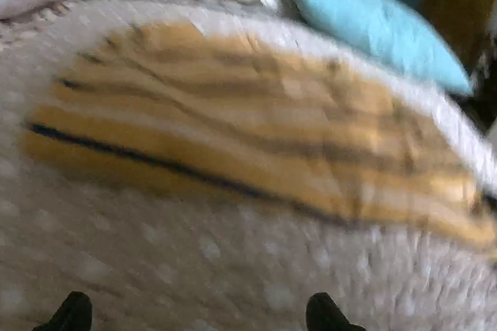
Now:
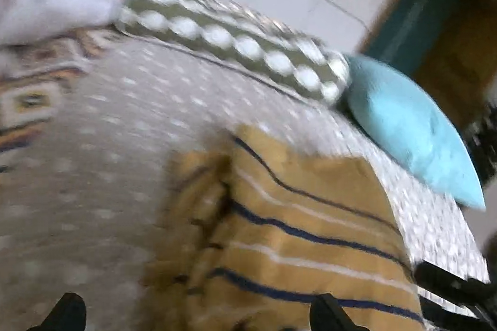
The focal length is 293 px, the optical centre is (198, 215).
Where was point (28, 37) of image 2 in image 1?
[12, 10]
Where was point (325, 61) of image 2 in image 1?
out of view
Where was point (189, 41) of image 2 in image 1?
out of view
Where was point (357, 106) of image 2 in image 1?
[301, 6]
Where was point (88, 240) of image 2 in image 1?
[29, 84]
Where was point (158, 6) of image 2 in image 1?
out of view
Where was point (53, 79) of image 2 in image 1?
[31, 30]
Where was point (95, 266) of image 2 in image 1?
[29, 94]
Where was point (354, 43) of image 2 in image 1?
out of view
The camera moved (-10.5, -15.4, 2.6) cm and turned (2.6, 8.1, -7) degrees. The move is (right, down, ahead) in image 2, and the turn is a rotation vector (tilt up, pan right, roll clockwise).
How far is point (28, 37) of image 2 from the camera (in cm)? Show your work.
In image 1: (12, 10)
Lens distortion: too large to triangulate
Depth ≈ 28.3 cm
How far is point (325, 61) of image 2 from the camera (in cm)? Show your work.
In image 1: out of view, so can't triangulate
Depth ≈ 38.7 cm
